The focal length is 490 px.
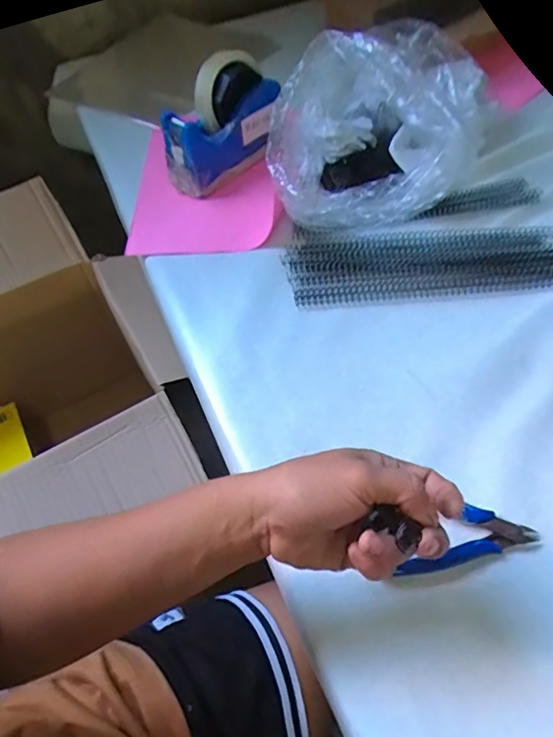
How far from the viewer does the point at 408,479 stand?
0.258 metres

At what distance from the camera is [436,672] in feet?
1.024

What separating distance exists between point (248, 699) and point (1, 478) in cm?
33.7

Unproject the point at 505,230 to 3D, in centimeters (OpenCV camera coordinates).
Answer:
(24.8, -14.9, 52.7)

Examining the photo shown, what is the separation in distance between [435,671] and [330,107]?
1.823 ft

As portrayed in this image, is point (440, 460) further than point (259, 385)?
No

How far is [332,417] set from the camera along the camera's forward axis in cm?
41.9

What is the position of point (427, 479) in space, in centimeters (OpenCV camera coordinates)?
(9.2, 6.8, 29.6)

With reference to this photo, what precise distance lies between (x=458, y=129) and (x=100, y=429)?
0.475 m

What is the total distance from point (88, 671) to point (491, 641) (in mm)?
335

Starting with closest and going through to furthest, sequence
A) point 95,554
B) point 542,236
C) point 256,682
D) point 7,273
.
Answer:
point 95,554 → point 256,682 → point 542,236 → point 7,273

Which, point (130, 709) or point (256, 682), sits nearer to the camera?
point (130, 709)

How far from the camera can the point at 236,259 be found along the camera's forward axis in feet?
1.736

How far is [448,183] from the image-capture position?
457 millimetres

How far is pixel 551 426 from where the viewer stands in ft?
1.312

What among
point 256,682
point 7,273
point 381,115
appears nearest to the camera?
point 256,682

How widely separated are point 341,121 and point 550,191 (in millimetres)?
254

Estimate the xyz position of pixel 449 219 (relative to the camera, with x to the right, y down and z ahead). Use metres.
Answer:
(0.191, -0.165, 0.537)

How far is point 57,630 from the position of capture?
0.898 feet

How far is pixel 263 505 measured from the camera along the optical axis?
0.267 m

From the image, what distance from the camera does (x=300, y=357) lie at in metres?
0.452

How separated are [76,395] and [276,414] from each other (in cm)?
61.7

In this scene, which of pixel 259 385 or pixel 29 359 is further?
pixel 29 359
